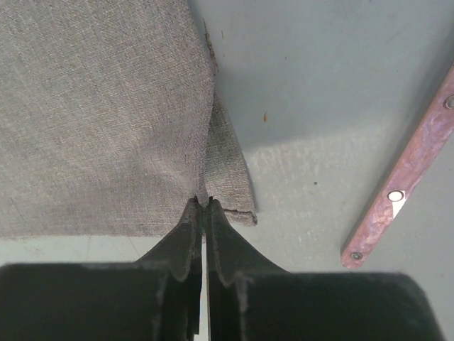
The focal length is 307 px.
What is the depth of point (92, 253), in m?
0.26
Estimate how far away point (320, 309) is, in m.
0.03
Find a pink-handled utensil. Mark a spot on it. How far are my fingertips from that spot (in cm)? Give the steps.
Where the fingertips would meet: at (204, 205), depth ≈ 14.9 cm
Pink-handled utensil: at (425, 138), depth ≈ 12.1 cm
Forward = object depth - fingertip depth = 12.1 - 14.9 = -2.8 cm
Right of the fingertips ≈ 8.9 cm
Down from the fingertips ≈ -3.0 cm
Straight-line distance = √(forward² + right² + down²) = √((-2.8)² + 8.9² + (-3.0)²) = 9.8 cm
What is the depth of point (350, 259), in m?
0.17
